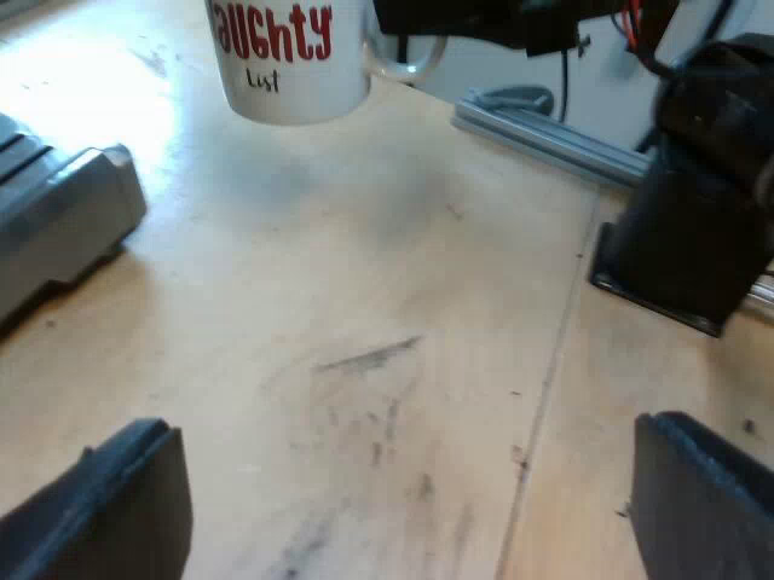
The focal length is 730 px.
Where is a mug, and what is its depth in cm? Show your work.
Position in the image: (299, 61)
Opposite edges: (218, 62), (437, 62)
Size in the image = 437 − 218 = 219 px
Real size ≈ 10.9 cm
Distance from the camera = focal length × real size ÷ size in the image = 730 × 10.9 ÷ 219 = 36.3 cm
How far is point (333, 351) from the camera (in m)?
0.388
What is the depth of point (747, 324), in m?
0.499
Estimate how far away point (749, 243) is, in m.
0.421
